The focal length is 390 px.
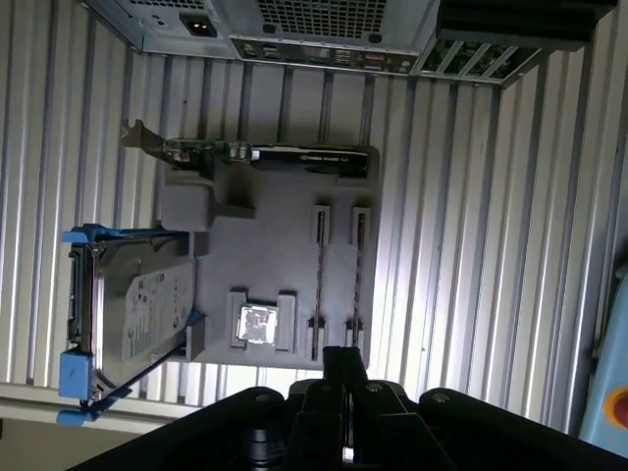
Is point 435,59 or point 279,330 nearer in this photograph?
point 435,59

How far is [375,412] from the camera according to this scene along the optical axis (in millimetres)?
98

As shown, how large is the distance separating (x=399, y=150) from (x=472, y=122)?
0.239 feet

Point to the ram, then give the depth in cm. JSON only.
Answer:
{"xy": [320, 279], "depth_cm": 36.6}

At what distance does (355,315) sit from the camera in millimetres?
365

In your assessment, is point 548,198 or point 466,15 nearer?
point 466,15

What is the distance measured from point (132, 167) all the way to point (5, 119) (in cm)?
13.8

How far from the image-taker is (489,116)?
36.2 cm

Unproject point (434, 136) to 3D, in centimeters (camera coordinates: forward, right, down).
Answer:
(36.4, 11.3, -9.7)

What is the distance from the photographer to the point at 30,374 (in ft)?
1.294

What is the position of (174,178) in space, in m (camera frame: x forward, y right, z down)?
(0.373, -0.135, -0.059)

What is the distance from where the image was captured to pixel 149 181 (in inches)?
14.88

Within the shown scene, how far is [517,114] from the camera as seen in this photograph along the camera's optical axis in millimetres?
361

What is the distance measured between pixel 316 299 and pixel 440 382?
0.479 feet

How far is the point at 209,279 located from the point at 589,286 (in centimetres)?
36.2

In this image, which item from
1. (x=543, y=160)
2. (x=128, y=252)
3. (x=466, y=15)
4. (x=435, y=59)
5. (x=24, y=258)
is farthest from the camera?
(x=24, y=258)

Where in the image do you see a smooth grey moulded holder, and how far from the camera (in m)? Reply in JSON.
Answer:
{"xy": [265, 246], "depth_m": 0.367}

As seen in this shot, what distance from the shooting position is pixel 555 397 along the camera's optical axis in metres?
0.372

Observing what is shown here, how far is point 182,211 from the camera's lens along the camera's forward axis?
0.232m
